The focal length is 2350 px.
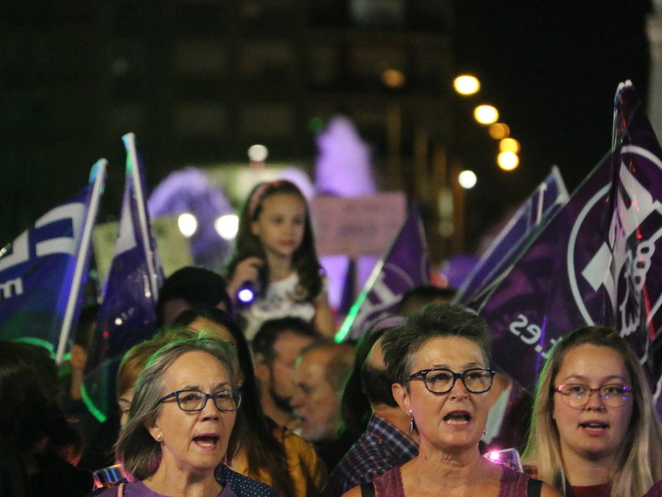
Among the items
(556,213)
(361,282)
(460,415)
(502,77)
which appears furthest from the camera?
(502,77)

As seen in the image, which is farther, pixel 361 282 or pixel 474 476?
pixel 361 282

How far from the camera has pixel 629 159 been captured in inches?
410

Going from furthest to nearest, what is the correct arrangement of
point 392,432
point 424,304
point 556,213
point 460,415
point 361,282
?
point 361,282 > point 424,304 > point 556,213 > point 392,432 > point 460,415

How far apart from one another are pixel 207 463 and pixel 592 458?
1.71 meters

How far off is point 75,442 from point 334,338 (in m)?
4.97

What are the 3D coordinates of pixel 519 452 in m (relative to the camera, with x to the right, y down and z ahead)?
(0.80, 0.87, 10.01)

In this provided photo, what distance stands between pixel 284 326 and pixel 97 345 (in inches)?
54.5

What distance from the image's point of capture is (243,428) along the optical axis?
8467 mm

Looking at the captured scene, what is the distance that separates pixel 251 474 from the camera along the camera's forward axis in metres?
8.64

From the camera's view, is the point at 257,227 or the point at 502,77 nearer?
the point at 257,227

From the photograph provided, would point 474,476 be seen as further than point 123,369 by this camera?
No

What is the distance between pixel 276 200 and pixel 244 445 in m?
6.30

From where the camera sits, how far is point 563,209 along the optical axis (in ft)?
36.6

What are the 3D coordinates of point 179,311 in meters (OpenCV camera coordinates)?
(-0.74, 0.31, 11.43)

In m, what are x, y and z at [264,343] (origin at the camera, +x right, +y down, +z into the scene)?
(-0.37, 0.54, 13.29)

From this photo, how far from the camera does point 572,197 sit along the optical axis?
36.6 feet

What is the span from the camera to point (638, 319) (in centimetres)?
1000

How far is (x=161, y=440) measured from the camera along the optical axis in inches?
294

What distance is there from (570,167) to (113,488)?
23945 mm

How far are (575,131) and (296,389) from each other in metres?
18.8

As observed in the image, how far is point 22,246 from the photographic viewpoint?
12984 millimetres

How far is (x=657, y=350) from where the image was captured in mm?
10035
